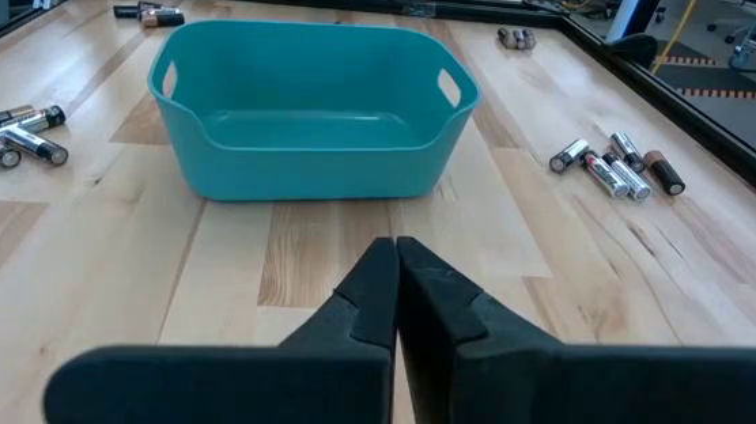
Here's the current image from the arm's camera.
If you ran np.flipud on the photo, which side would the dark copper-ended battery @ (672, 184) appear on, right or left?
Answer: right
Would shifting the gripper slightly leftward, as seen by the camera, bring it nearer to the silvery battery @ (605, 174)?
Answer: no
